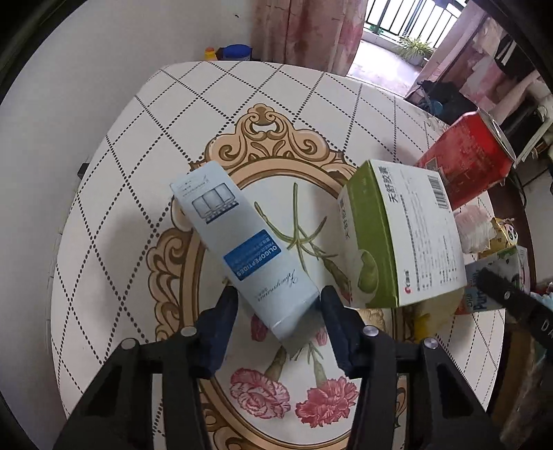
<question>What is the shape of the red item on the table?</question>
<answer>Cylindrical</answer>
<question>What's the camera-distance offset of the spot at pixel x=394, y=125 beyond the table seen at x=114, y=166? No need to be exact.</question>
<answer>6 centimeters</answer>
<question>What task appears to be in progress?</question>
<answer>Grasping or placing a box</answer>
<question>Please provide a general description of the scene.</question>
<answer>A black gripper reaches over a table covered with a white patterned cloth decorated with flowers and ornate brown scrollwork. Several items rest on the table, including boxes and a red can. Curtains and a railing are visible in the background.</answer>
